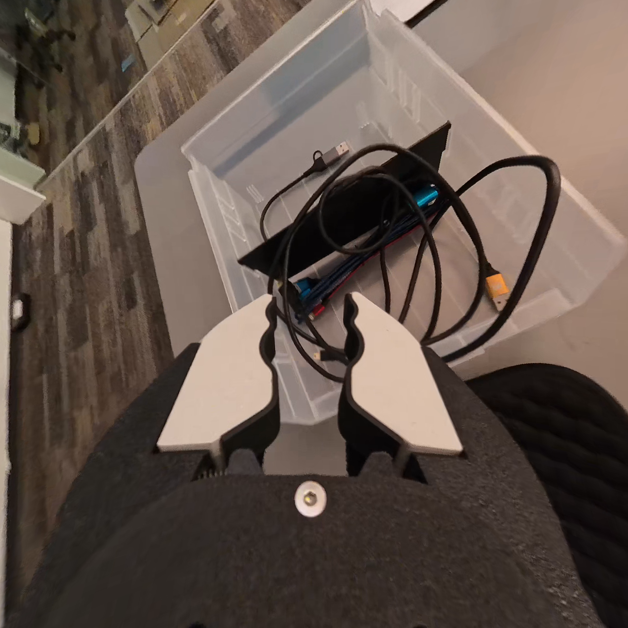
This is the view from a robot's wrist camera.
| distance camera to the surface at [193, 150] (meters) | 0.271 |
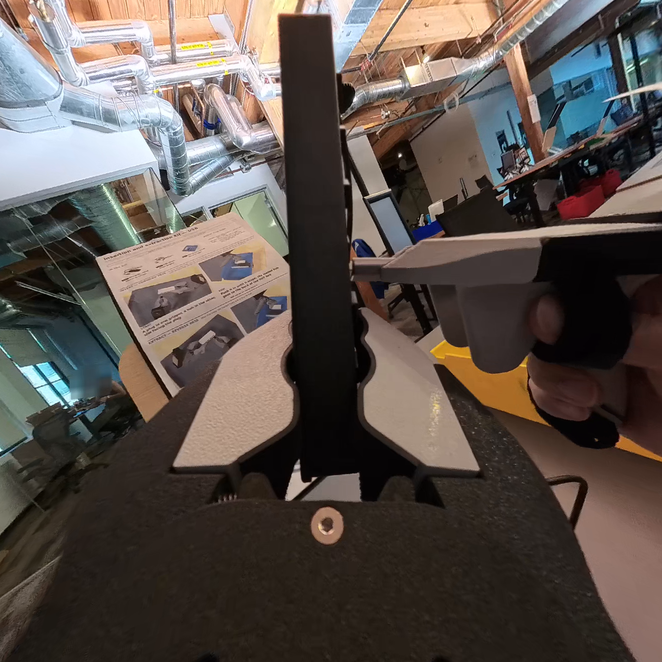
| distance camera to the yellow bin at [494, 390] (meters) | 0.405 |
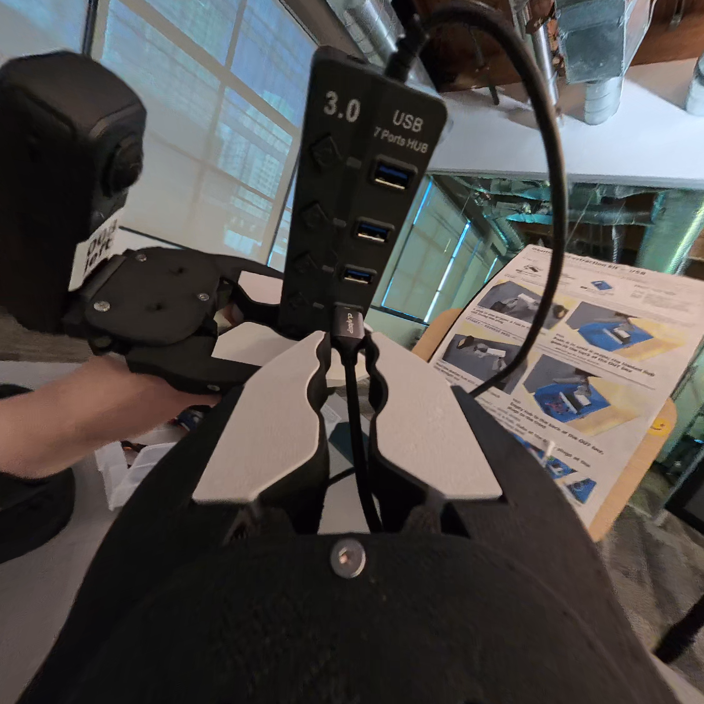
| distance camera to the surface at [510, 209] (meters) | 4.034 |
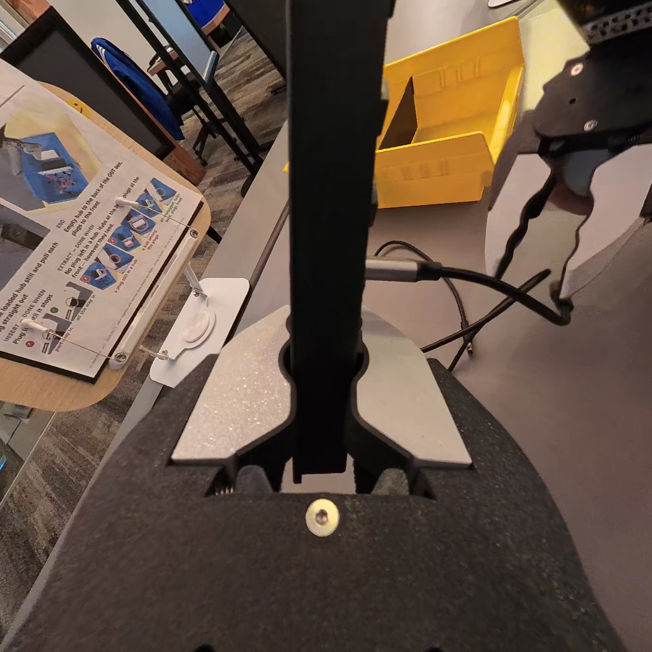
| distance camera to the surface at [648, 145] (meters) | 0.155 |
